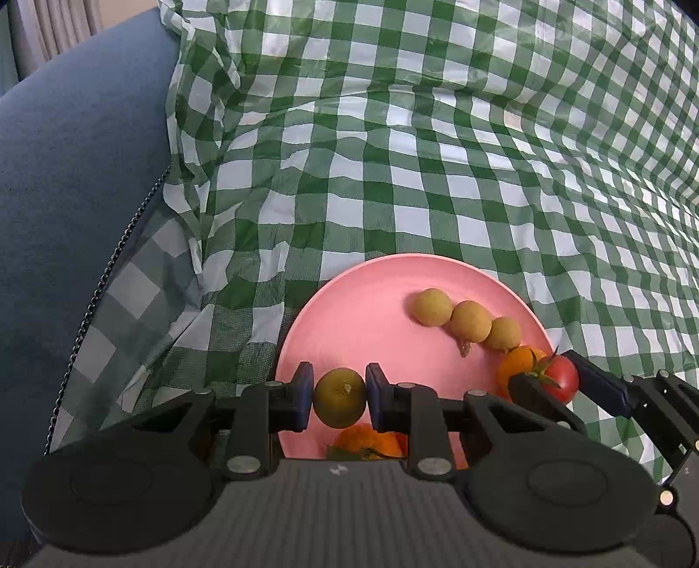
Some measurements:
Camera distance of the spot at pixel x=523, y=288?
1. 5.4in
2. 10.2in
2. 10.2in
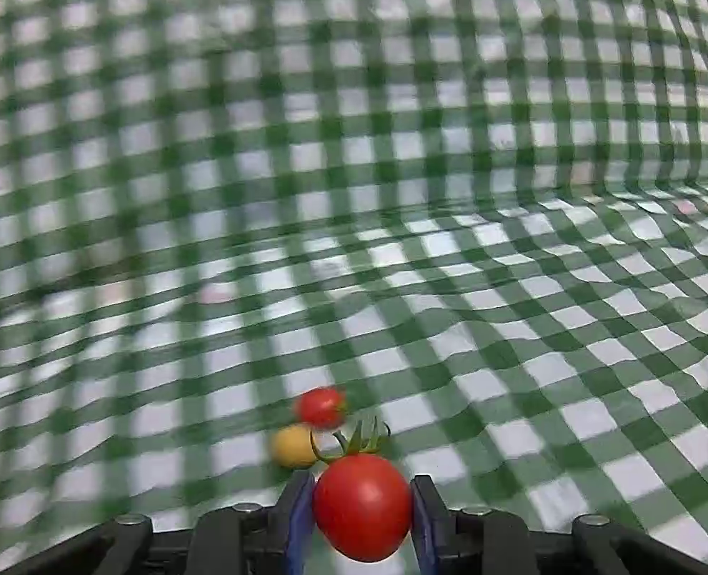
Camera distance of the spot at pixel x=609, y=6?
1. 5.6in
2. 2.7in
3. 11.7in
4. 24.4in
4. 24.4in
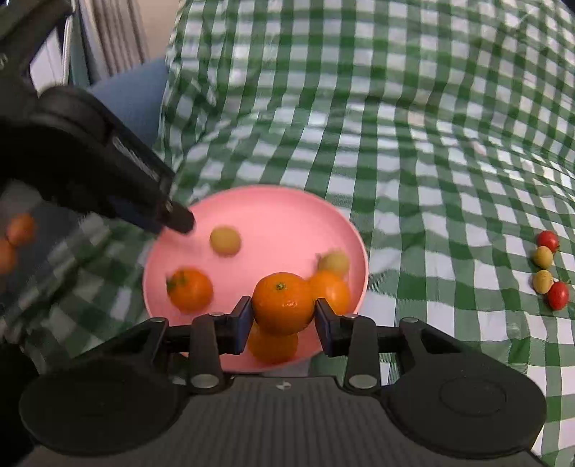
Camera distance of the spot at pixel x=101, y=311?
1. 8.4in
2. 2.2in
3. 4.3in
1. 8.4in
